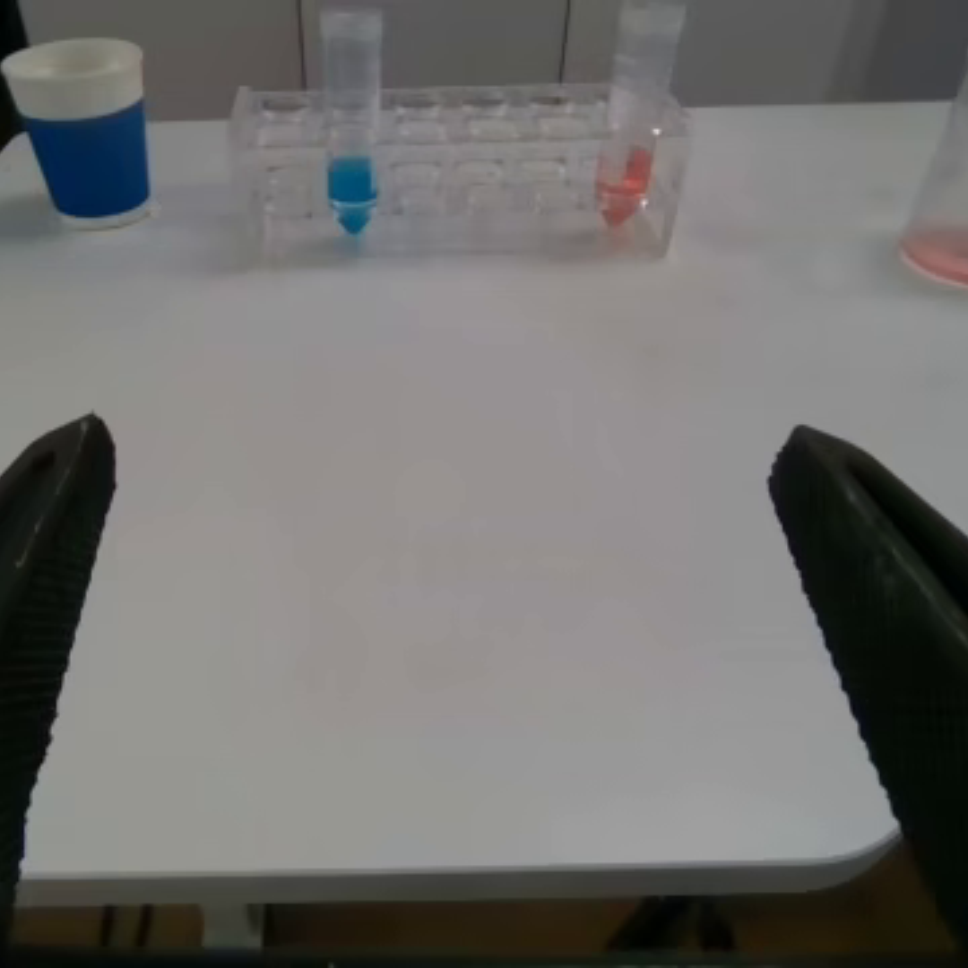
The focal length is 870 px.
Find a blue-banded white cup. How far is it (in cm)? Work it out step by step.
Location: (73, 79)
Edge pixels: (29, 136), (145, 130)
Size in pixels = sqrt((145 - 29)**2 + (136 - 130)**2) = 116 px
Actual size ~ 6.4 cm
Distance = focal length * actual size / size in pixels = 870 * 6.4 / 116 = 48.0 cm
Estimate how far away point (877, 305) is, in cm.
43.8
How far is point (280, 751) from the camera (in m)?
0.25
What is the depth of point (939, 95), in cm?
119.1
